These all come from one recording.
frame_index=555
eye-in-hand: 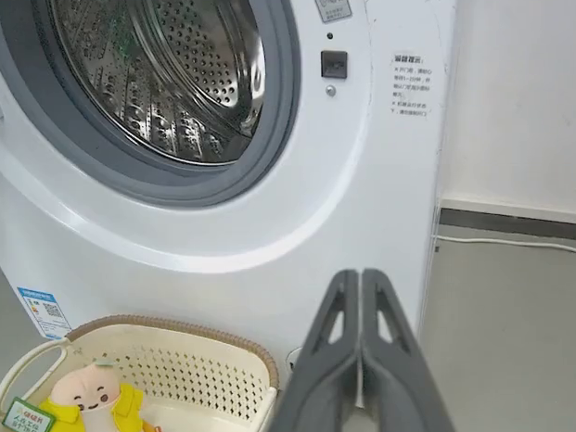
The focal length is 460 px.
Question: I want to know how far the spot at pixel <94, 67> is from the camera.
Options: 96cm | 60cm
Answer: 60cm

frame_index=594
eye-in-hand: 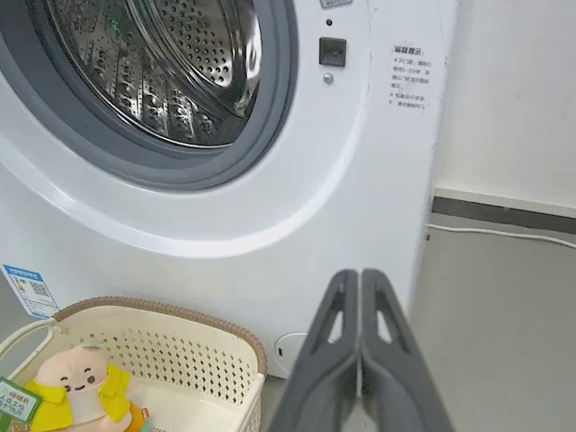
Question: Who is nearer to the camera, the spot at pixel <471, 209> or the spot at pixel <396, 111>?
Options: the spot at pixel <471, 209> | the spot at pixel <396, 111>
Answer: the spot at pixel <396, 111>

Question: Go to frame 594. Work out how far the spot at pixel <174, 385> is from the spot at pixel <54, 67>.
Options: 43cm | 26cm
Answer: 43cm

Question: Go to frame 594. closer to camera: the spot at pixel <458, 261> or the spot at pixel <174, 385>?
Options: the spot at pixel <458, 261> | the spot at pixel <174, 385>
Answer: the spot at pixel <174, 385>

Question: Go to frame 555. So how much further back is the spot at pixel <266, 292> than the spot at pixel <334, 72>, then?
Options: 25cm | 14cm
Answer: 14cm

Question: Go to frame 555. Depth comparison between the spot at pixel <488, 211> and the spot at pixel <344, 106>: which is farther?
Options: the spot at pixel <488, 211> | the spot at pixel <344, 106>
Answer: the spot at pixel <488, 211>

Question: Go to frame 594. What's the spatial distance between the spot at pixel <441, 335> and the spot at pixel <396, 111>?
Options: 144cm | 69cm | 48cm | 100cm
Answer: 48cm

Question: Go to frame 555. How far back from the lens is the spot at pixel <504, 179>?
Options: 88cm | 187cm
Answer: 88cm

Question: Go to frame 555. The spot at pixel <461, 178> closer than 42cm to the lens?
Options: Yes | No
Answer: No

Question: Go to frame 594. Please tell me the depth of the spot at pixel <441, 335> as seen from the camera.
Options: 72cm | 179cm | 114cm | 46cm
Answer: 72cm

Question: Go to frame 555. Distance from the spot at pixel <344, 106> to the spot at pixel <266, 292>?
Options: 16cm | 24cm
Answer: 24cm

